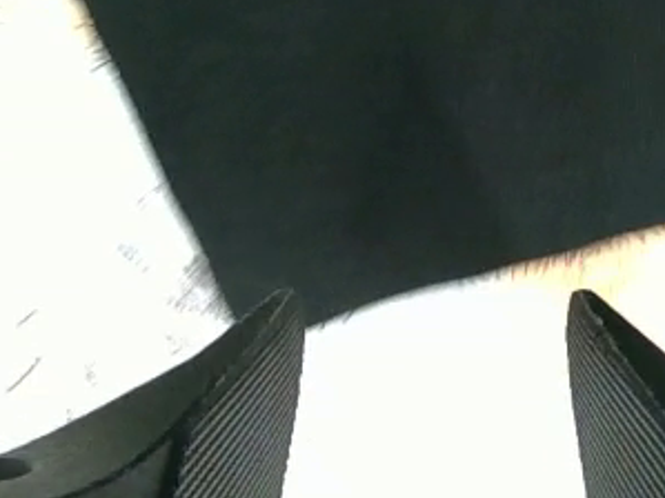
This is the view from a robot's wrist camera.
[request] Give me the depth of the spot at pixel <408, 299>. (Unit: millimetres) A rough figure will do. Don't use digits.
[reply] One hundred ninety millimetres
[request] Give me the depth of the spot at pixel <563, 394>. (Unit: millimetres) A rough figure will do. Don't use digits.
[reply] One hundred ninety-seven millimetres
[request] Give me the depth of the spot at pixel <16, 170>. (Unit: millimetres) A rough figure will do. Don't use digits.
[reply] One hundred eighty-nine millimetres
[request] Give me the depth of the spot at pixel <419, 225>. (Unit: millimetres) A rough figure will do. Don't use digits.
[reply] One hundred seventy-eight millimetres
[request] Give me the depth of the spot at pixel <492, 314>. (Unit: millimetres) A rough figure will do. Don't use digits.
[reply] One hundred eighty-eight millimetres
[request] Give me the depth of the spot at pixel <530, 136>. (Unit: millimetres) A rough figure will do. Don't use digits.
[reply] One hundred sixty-three millimetres
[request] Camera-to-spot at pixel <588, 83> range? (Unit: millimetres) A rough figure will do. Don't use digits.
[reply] One hundred fifty-five millimetres
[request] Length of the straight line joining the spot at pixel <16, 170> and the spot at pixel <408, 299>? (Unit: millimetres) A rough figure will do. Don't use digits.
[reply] Eighty-six millimetres
